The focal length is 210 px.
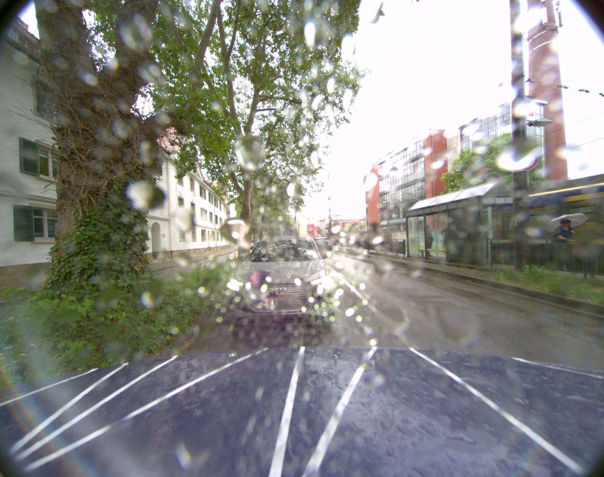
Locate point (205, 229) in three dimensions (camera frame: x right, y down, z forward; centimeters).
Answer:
(-1380, -161, 3011)

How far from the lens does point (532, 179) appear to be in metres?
23.2

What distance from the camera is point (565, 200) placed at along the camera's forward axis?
7375 millimetres

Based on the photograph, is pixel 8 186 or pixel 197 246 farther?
pixel 197 246

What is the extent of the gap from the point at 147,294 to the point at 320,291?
2.85 m

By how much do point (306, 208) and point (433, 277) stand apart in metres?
15.5

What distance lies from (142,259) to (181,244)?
2087 centimetres

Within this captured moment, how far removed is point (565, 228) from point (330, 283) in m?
7.98

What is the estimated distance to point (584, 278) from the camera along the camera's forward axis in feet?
17.0

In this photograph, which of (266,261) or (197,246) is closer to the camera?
(266,261)

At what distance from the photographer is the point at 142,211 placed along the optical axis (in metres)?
3.63

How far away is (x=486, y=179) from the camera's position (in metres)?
24.1

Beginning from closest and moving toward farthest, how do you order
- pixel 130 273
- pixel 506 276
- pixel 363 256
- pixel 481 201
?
pixel 130 273 → pixel 506 276 → pixel 481 201 → pixel 363 256

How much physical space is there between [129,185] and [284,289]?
2855 millimetres

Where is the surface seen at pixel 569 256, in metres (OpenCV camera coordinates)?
(6.88, 0.41, 5.48)

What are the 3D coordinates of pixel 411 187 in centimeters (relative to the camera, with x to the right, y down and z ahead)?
(1902, -935, 3713)

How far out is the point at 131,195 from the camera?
3.22 meters

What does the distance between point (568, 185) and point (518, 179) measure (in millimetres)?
20094

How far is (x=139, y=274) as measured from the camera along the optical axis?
3.45 m

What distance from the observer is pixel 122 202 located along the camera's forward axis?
10.4 ft

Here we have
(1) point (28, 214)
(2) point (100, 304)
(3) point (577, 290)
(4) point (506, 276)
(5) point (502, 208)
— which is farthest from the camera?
(1) point (28, 214)

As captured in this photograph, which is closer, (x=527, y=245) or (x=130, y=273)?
(x=130, y=273)

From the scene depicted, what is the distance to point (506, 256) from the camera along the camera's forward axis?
6.84 m
